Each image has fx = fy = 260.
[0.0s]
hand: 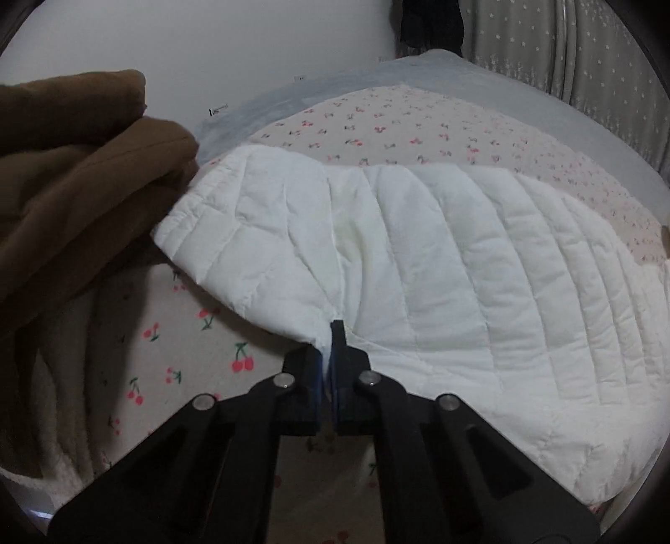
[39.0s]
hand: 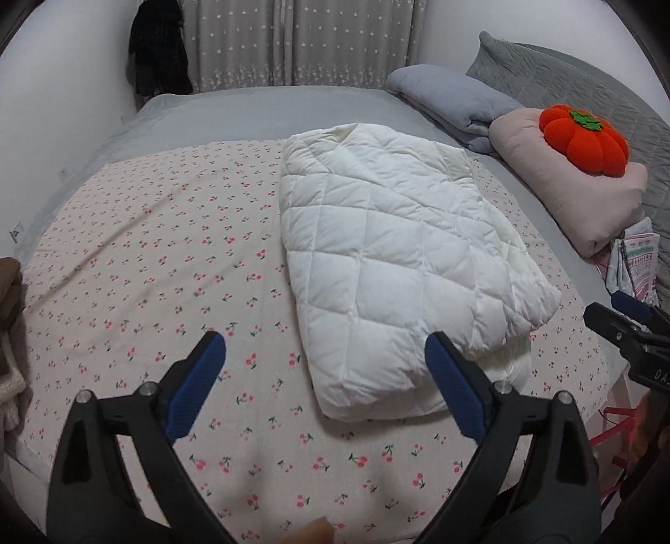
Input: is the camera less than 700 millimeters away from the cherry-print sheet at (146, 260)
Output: Yes.
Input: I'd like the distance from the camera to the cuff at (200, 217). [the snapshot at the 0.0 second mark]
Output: Seen from the camera, the cuff at (200, 217) lies at a depth of 137 millimeters.
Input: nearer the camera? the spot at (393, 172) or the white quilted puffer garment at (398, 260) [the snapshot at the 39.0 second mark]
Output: Between the spot at (393, 172) and the white quilted puffer garment at (398, 260), the one more in the foreground is the white quilted puffer garment at (398, 260).
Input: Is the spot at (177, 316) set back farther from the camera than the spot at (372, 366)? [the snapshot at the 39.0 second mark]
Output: Yes.
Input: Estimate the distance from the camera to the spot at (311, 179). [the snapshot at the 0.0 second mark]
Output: The range from the camera to the spot at (311, 179) is 156 millimeters.
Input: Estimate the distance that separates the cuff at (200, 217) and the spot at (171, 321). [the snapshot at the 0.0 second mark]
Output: The actual distance between the cuff at (200, 217) and the spot at (171, 321) is close to 63 millimeters.
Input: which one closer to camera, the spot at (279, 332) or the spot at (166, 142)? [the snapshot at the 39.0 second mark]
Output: The spot at (279, 332) and the spot at (166, 142) differ in depth, and the closer of them is the spot at (279, 332).
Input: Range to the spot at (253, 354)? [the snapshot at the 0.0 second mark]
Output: The distance from the camera to the spot at (253, 354) is 110 millimeters.
